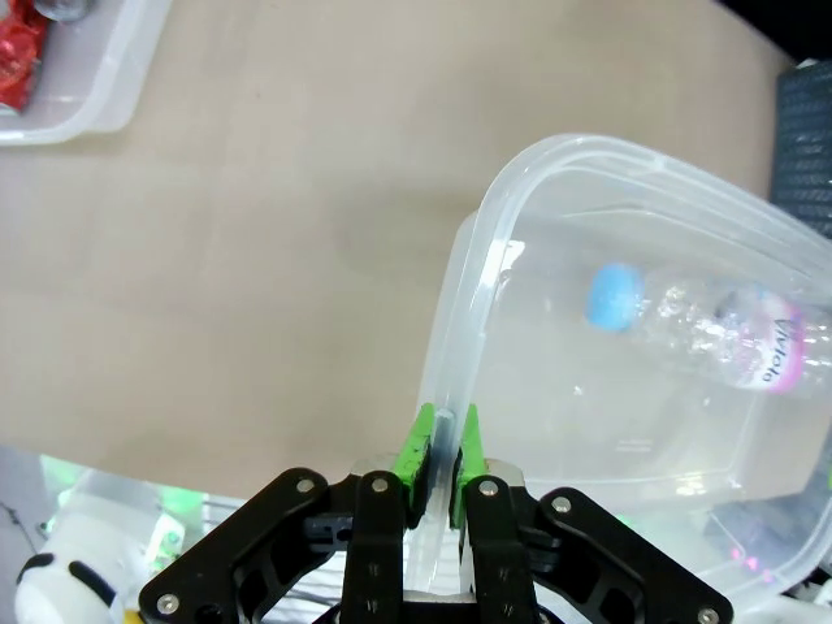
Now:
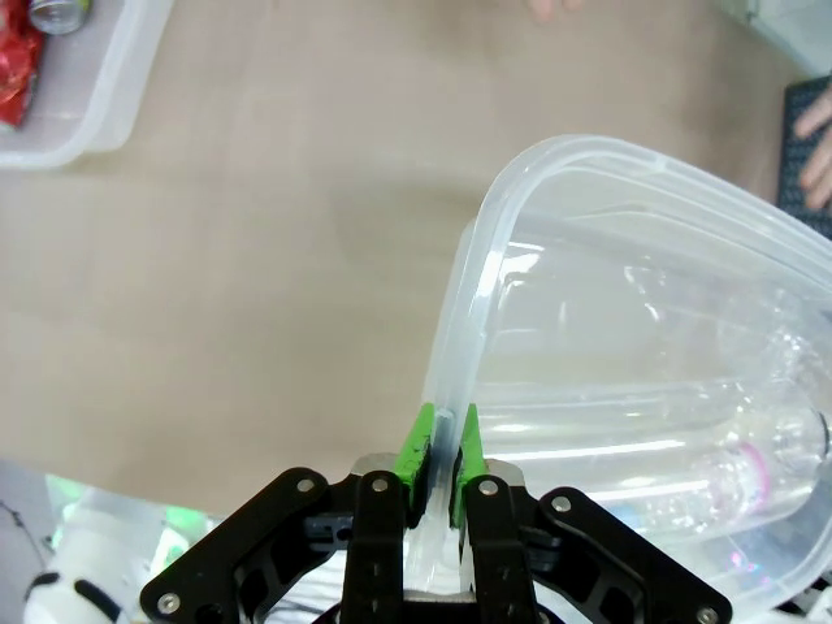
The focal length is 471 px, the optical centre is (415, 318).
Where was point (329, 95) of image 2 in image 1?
[326, 79]
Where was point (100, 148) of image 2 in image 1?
[102, 131]
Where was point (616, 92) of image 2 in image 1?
[607, 79]
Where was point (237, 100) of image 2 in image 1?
[236, 84]
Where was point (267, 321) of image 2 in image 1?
[263, 299]
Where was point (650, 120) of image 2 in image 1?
[641, 106]
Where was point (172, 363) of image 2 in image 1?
[169, 341]
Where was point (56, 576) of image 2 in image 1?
[50, 557]
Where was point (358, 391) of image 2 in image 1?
[352, 370]
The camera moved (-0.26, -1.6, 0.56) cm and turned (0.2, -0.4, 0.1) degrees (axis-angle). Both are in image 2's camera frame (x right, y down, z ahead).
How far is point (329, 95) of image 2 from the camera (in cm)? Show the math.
Match in image 1: (326, 79)
Lens distortion: too large to triangulate
Depth by eye: about 32.6 cm
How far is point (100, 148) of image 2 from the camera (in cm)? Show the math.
Match in image 1: (102, 131)
Lens distortion: too large to triangulate
Depth by eye: about 30.0 cm
